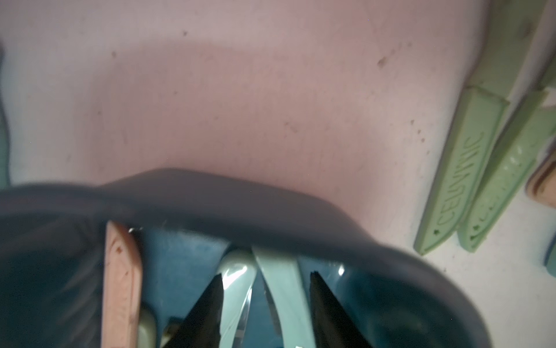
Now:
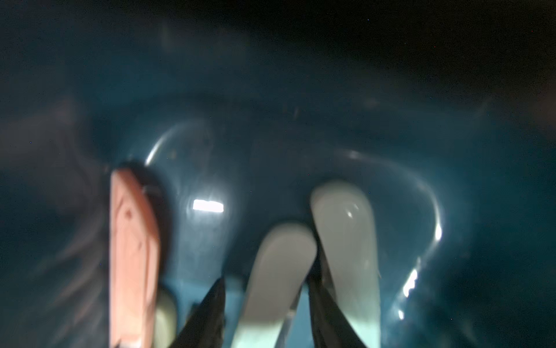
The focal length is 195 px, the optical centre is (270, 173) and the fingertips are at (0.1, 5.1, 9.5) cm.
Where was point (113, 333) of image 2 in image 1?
[102, 346]
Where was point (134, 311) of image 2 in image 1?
[122, 324]
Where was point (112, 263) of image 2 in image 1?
[105, 288]
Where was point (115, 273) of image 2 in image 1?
[107, 295]
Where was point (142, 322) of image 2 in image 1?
[127, 333]
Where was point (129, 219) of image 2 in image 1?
[119, 253]
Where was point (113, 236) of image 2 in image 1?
[107, 267]
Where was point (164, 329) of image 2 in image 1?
[145, 340]
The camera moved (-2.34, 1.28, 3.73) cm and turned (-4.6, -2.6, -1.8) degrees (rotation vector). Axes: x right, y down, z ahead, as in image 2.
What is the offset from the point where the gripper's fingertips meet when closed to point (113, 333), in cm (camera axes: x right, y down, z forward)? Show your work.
Same point in image 1: (102, 346)
Lens distortion: small, but non-square pixels can throw off triangulation
Estimated depth ≈ 9.6 cm
Right of the camera ≈ -7.7 cm
Down from the camera ≈ 7.3 cm
Offset = (right, down, depth) - fingertips = (-7.7, 7.3, 9.6) - (0.1, 5.1, 9.5) = (-7.8, 2.2, 0.1) cm
Between the fingers? no
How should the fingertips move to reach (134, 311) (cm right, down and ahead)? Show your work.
Same point in image 1: (122, 324)
Lens distortion: small, but non-square pixels can throw off triangulation
Estimated depth ≈ 9.0 cm
Right of the camera ≈ -6.3 cm
Down from the camera ≈ 5.9 cm
Offset = (right, down, depth) - fingertips = (-6.3, 5.9, 9.0) - (0.1, 5.1, 9.5) = (-6.4, 0.8, -0.5) cm
Between the fingers? no
